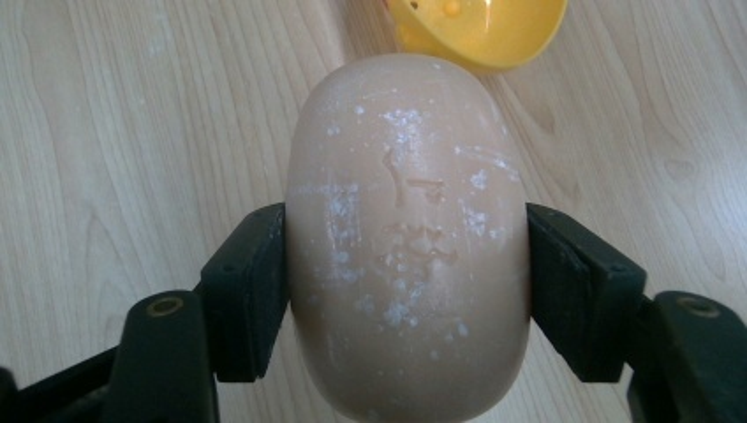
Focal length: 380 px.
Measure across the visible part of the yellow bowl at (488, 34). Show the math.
True size ≈ 6.0 cm
Opposite edges: (397, 36), (552, 36)
Size in pixels = 552 − 397 = 155 px
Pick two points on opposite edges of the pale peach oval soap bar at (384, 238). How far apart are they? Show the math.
True size ≈ 4.9 cm
Opposite edges: (288, 241), (527, 235)
Size in pixels = √((527 − 288)² + (241 − 235)²) = 239 px
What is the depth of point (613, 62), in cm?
19.9
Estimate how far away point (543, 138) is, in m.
0.192
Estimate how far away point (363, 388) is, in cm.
7.1
